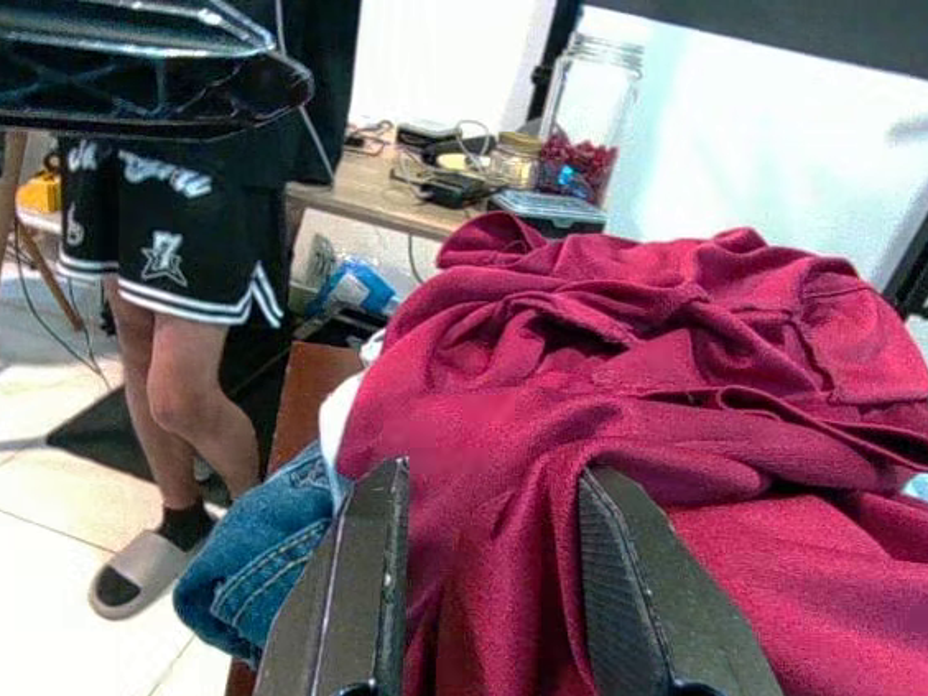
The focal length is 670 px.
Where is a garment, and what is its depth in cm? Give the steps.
Location: (190, 239)
Edge pixels: (63, 207), (283, 270)
Size in the image = √((283 - 63)² + (270 - 207)²) = 229 px
Physical size ≈ 30.5 cm
Distance = focal length · physical size / size in the image = 670 · 30.5 / 229 = 89.2 cm
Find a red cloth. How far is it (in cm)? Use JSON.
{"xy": [729, 369], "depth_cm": 21.7}
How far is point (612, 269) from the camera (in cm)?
29.0
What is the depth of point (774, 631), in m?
0.10
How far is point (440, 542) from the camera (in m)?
0.12
